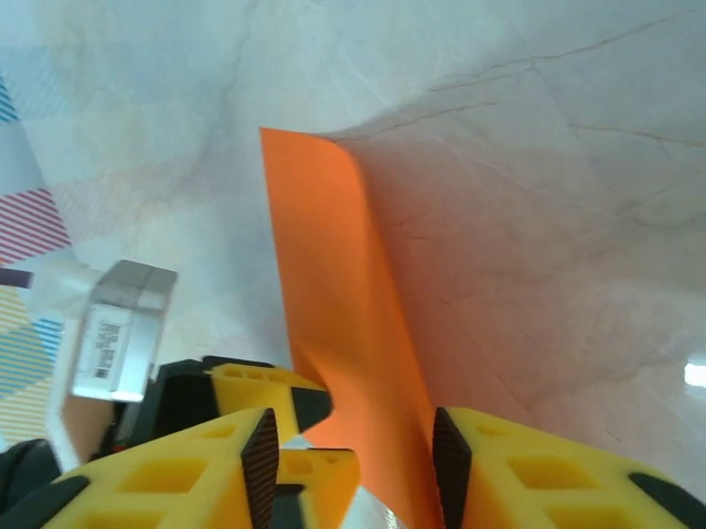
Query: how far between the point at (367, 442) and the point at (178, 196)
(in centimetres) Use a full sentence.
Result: The vector from the point at (367, 442) to the point at (178, 196) has a length of 18.4 centimetres.
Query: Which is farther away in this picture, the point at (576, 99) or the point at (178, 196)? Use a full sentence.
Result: From the camera's viewpoint, the farther of the point at (576, 99) and the point at (178, 196) is the point at (178, 196).
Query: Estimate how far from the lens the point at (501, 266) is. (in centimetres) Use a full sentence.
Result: The estimated depth of the point at (501, 266) from the camera is 12.7 centimetres.
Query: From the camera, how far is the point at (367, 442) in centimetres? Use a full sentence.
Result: The depth of the point at (367, 442) is 21.9 centimetres.
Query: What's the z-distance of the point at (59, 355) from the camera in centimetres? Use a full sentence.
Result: The distance from the camera to the point at (59, 355) is 14.3 centimetres.
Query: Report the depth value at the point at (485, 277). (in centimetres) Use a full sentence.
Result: The camera is separated from the point at (485, 277) by 13.2 centimetres.
